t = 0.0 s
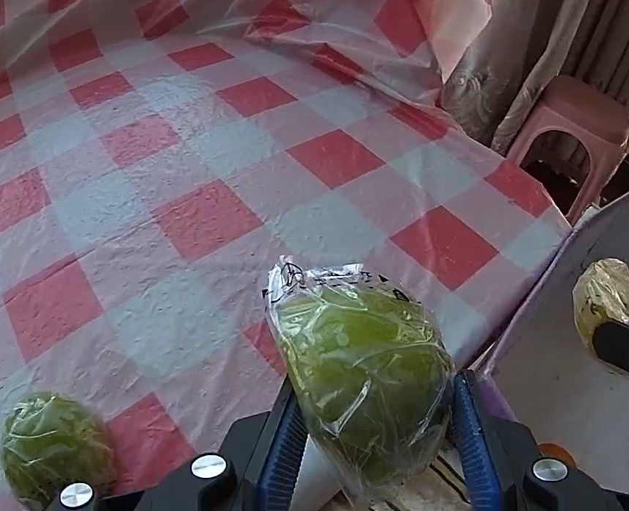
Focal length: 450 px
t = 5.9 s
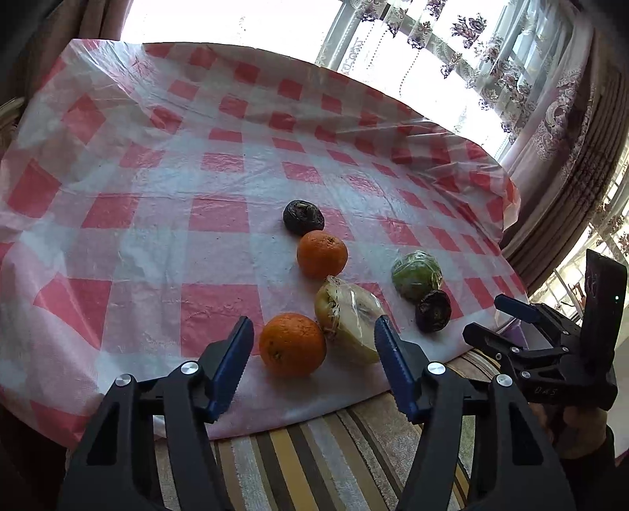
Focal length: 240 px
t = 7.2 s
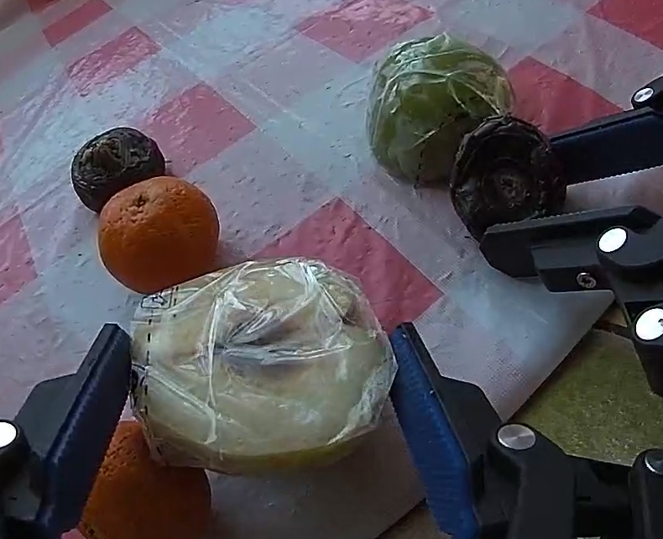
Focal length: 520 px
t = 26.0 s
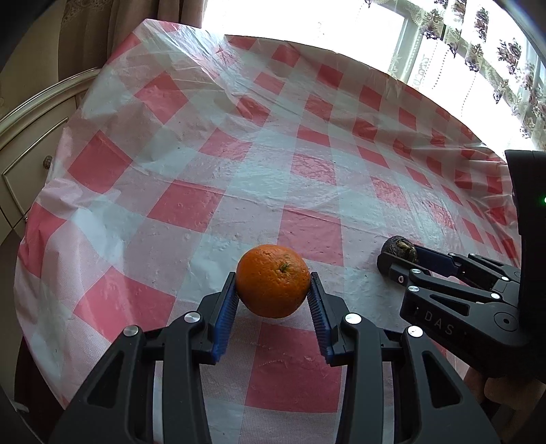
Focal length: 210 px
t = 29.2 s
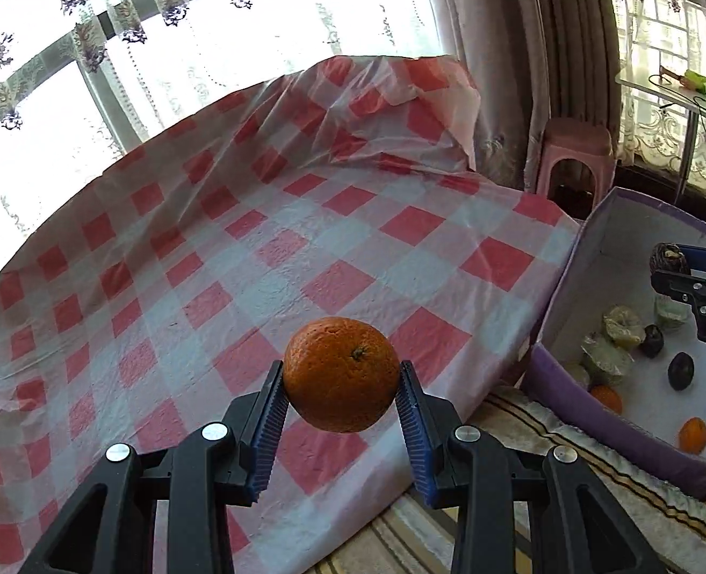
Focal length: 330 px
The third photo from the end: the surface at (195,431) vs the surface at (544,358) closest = surface at (195,431)
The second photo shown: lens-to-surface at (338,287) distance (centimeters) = 15.0
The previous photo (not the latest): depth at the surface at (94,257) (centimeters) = 10.5
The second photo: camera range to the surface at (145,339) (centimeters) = 11.6
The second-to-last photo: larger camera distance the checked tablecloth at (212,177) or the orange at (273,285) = checked tablecloth
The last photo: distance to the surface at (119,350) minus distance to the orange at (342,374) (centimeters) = 24.7
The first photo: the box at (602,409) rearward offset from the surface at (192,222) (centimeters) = 4.4
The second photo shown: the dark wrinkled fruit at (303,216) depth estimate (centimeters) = 22.4
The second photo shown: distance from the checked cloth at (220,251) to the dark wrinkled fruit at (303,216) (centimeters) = 8.3
